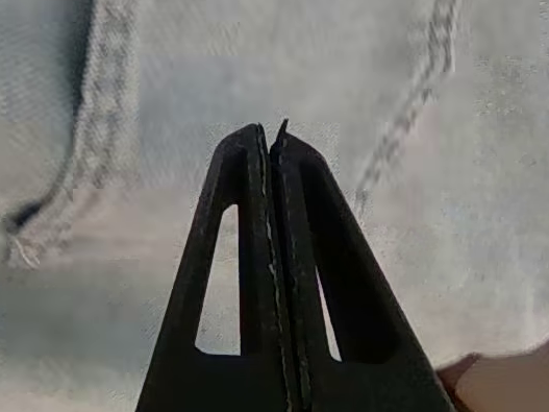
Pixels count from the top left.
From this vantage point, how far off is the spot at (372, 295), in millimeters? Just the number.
95
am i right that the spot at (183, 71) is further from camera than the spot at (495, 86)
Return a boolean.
False
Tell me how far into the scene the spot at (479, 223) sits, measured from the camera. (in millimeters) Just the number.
278
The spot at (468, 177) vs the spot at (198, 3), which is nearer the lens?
spot at (198, 3)
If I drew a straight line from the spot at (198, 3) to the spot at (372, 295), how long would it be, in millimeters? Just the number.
96
